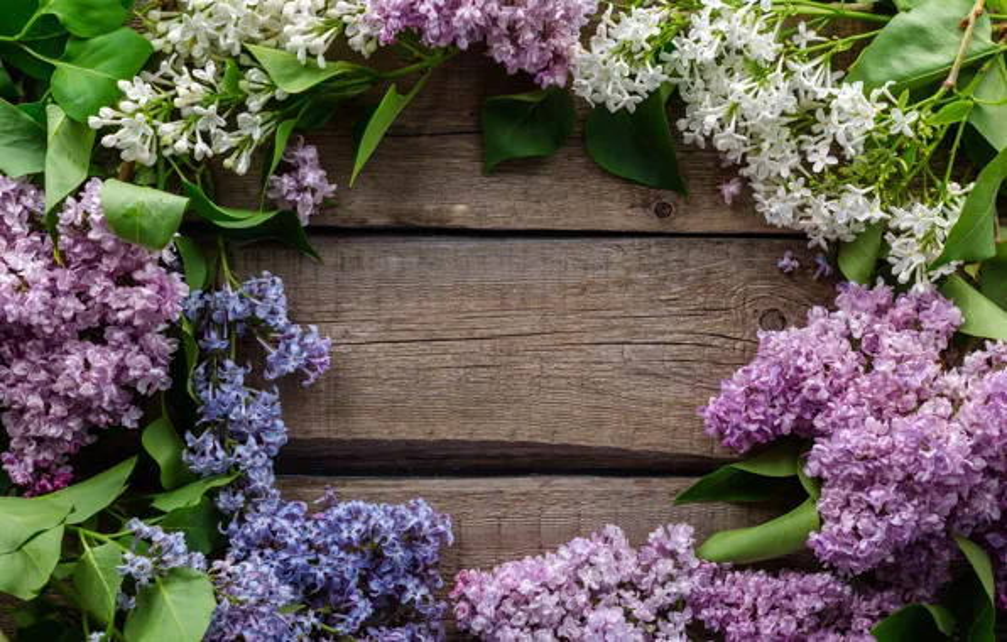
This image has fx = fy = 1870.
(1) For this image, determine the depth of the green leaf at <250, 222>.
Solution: Estimated at 93.7 cm.
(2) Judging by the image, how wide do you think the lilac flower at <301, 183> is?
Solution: Just about 3.3 cm.
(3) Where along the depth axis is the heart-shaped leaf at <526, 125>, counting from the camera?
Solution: Maybe 96.7 cm.
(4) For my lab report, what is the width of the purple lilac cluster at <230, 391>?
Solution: About 5.9 cm, judging by the image.
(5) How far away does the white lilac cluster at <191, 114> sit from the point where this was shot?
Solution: 92.0 cm or so.
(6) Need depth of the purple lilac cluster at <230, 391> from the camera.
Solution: It's 92.8 cm away.
